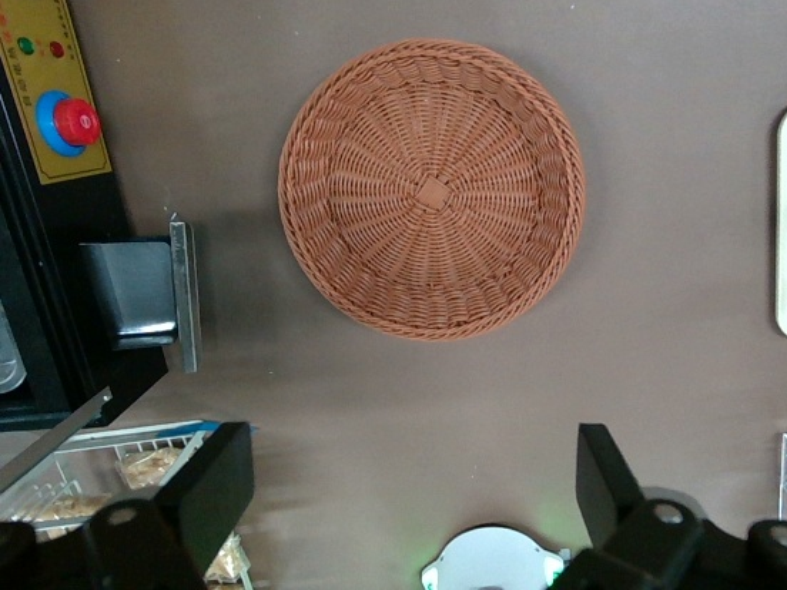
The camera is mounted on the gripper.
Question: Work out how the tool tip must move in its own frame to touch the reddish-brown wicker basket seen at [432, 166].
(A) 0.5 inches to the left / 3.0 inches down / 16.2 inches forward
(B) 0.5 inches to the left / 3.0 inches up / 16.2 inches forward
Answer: B

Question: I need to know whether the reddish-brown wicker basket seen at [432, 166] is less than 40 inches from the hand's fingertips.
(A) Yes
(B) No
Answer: A

